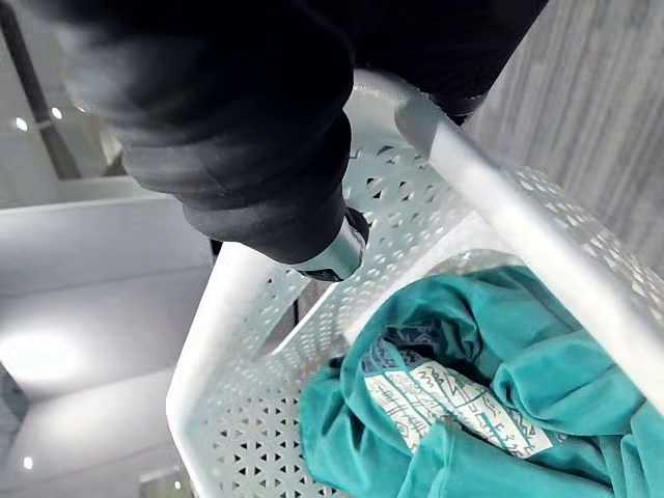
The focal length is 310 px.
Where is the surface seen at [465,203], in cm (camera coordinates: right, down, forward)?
(7.5, -3.0, 16.8)

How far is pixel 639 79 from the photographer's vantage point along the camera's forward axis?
0.58 metres

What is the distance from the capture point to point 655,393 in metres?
0.06

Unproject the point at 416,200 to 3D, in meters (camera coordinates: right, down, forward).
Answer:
(0.041, -0.026, 0.140)

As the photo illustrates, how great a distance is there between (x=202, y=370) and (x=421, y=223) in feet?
0.46

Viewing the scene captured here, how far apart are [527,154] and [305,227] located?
956 mm

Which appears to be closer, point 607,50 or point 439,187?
point 439,187

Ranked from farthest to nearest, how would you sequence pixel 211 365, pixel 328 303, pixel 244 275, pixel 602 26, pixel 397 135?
pixel 602 26
pixel 328 303
pixel 211 365
pixel 244 275
pixel 397 135

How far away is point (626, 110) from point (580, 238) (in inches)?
30.73

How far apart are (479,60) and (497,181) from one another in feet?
0.12

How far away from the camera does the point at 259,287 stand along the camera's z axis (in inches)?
4.96

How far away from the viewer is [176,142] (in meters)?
0.05

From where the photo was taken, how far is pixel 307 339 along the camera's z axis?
0.777ft

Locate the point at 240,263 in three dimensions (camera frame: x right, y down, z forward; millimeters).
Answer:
(-31, 1, 117)

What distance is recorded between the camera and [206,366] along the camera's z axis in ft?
0.55

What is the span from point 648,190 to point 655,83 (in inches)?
7.63

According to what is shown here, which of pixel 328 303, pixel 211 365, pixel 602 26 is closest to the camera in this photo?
pixel 211 365

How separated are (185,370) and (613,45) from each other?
2.991 feet

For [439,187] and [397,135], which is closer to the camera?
[397,135]

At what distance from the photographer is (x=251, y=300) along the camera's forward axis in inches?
5.15

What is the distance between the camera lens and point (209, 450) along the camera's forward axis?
0.701ft

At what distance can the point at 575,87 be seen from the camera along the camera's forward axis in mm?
683

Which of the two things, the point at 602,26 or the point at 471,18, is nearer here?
the point at 471,18
